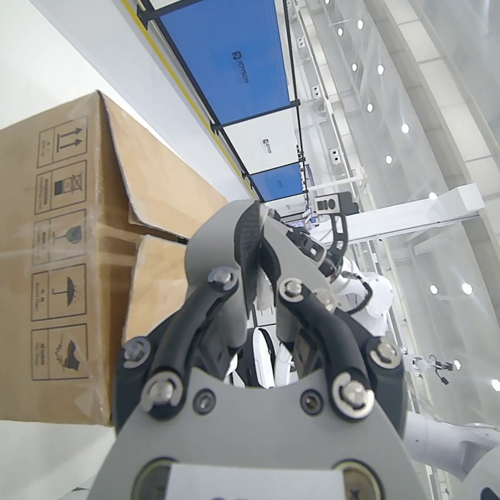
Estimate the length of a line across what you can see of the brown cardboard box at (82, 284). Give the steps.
Real size ≈ 22.5 cm
Opposite edges: (71, 422), (99, 94)
Size in pixels = √((99 - 71)² + (422 - 94)²) = 329 px
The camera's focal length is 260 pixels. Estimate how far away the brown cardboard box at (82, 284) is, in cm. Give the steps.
Distance = focal length × real size / size in pixels = 260 × 22.5 / 329 = 17.8 cm
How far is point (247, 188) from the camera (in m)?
4.67
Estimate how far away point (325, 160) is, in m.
6.33
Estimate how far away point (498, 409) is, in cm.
427.1
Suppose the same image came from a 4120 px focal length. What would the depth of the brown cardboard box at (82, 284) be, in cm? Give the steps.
Distance = focal length × real size / size in pixels = 4120 × 22.5 / 329 = 281.8 cm
